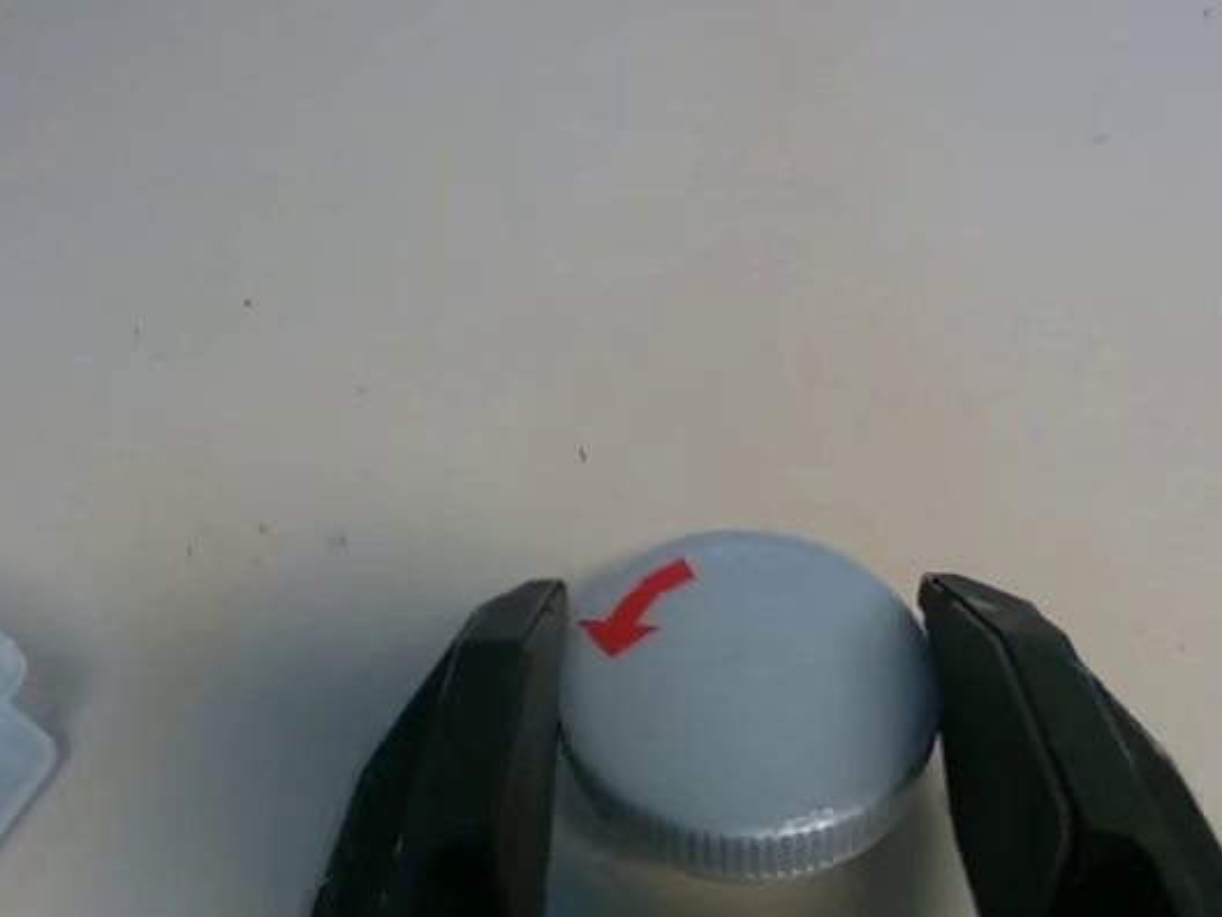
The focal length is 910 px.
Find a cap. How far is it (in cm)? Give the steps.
Location: (748, 684)
Endpoints: (749, 533), (749, 878)
Size in the image = 878 - 533 = 345 px
Physical size: about 4.5 cm
Distance from the camera = focal length * physical size / size in the image = 910 * 4.5 / 345 = 11.9 cm
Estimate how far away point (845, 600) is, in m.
0.118
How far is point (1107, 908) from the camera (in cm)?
7.8
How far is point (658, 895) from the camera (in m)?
0.122
